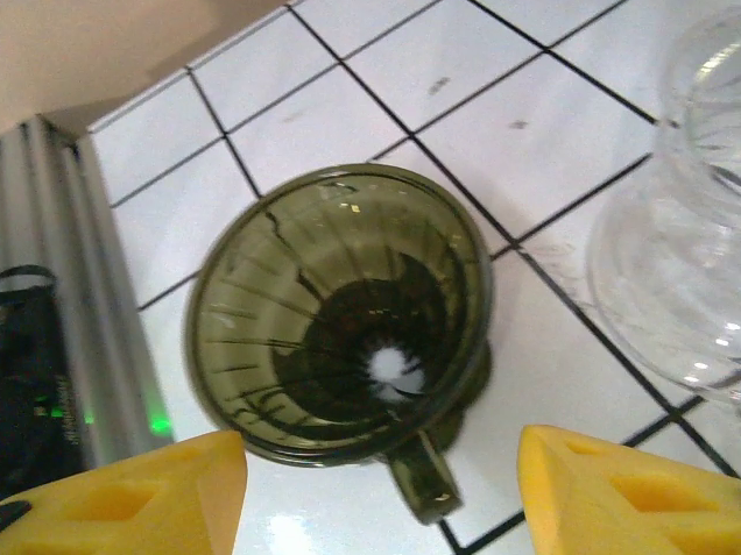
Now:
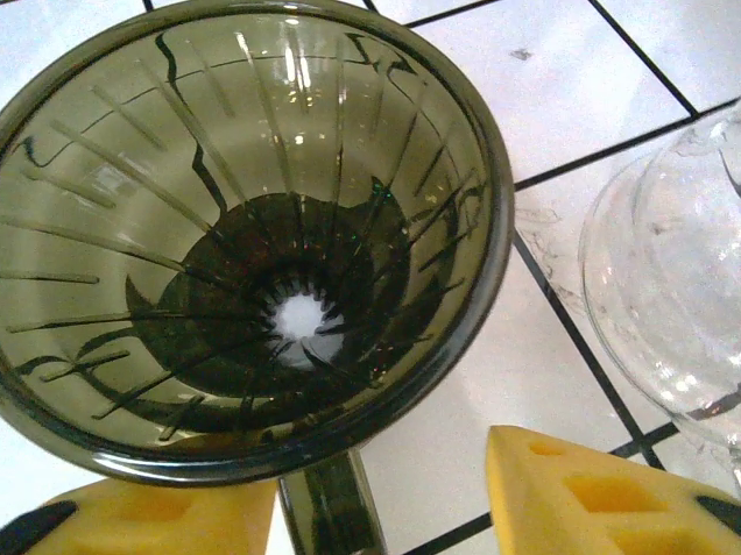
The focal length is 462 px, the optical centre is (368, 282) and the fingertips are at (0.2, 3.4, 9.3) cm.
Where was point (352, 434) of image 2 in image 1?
[421, 422]
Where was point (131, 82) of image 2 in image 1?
[254, 240]
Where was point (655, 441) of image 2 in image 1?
[686, 410]
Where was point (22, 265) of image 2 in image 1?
[220, 364]
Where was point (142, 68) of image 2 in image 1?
[259, 230]
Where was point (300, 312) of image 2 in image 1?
[386, 361]
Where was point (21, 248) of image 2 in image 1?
[217, 354]
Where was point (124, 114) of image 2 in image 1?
[252, 261]
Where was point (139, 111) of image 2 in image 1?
[260, 256]
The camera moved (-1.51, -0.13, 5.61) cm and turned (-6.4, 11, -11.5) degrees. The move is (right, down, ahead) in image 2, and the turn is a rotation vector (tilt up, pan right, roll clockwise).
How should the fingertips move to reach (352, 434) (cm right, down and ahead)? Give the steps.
Match in image 1: (421, 422)
Lens distortion: small
Without the rotation = (421, 422) rotated by (6.4, -11, 11.5) degrees = (309, 366)
Disparity in y = 366 - 434 = -68 px
Pixels from centre = 366 - 282 = 84 px
Depth = (focal length · move down - pixels from centre · move ahead) / disparity = (462 · (-0.13) - 84 · 5.61) / (-68) = (-60.06 - 471.24) / (-68) = -531.3 / (-68) = 7.8 cm
Right of the camera = (x - centre x) · depth / focal length = (352 - 368) · 7.8 / 462 = -0.3 cm
Down from the camera = (y - centre y) · depth / focal length = (434 - 282) · 7.8 / 462 = 2.6 cm
Offset = (right, down, depth) - fingertips = (-0.3, 2.6, 7.8) - (0.2, 3.4, 9.3) = (-0.5, -0.8, -1.5) cm
Between the fingers? maybe
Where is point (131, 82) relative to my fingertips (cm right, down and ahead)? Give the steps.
Match in image 1: (254, 240)
Lens distortion: small
Without the rotation = (254, 240) rotated by (6.4, -11, 11.5) degrees = (168, 149)
Disparity in y = 149 - 82 = 67 px
Pixels from centre = 149 - 282 = -133 px
Depth = (focal length · move down - pixels from centre · move ahead) / disparity = (462 · (-0.13) - (-133) · 5.61) / 67 = (-60.06 - (-746.13)) / 67 = 686.07 / 67 = 10.2 cm
Right of the camera = (x - centre x) · depth / focal length = (131 - 368) · 10.2 / 462 = -5.2 cm
Down from the camera = (y - centre y) · depth / focal length = (82 - 282) · 10.2 / 462 = -4.4 cm
Offset = (right, down, depth) - fingertips = (-5.2, -4.4, 10.2) - (0.2, 3.4, 9.3) = (-5.4, -7.8, 0.9) cm
Between the fingers? no
